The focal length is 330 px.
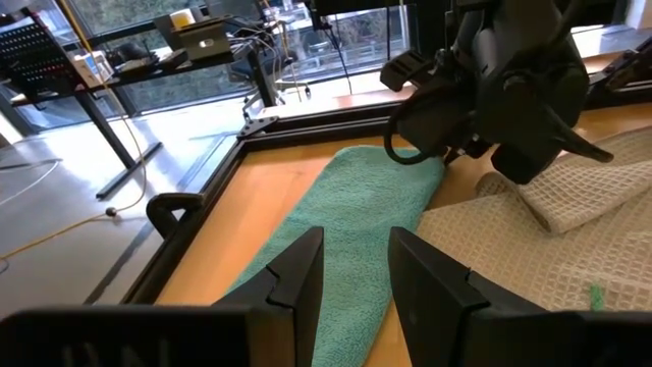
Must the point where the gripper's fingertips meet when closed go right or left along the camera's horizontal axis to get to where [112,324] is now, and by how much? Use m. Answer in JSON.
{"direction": "left", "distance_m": 0.033}

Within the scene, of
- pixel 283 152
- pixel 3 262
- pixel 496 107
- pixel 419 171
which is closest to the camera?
pixel 496 107

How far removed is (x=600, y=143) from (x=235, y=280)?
1.300 feet

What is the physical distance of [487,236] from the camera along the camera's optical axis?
29.5cm

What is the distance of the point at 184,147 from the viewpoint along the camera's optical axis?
2.783 m

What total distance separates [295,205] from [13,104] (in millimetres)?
2450

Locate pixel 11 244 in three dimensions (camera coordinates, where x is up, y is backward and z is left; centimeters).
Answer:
(-37.7, -215.7, 209.5)

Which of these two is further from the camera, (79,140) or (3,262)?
(79,140)

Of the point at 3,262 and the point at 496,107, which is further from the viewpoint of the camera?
the point at 3,262

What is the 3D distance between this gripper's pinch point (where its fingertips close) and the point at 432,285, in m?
0.040

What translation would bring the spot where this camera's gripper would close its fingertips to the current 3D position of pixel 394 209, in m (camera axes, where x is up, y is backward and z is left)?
(-0.005, -0.243, -0.060)

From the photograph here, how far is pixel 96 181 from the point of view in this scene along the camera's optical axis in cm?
263.6

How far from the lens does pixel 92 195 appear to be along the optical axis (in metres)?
2.458

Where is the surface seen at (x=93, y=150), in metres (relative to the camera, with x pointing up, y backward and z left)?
(0.361, -3.223, 2.328)

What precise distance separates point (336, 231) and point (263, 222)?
98 mm

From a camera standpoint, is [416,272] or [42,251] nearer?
[416,272]

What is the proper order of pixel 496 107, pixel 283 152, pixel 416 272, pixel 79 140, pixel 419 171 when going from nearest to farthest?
pixel 416 272, pixel 496 107, pixel 419 171, pixel 283 152, pixel 79 140

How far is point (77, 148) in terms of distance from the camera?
334.5cm

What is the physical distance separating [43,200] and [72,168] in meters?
0.470

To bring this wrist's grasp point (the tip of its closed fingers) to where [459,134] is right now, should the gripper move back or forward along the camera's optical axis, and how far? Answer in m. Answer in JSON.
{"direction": "forward", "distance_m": 0.169}

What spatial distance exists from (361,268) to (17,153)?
4891 mm

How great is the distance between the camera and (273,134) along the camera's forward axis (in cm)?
53.4

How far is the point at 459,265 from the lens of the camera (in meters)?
0.077

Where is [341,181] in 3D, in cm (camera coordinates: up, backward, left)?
(0.6, -41.6, -1.6)

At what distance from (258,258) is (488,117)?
9.76 inches

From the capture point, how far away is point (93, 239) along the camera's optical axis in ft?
6.537

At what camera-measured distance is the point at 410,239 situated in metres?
0.095
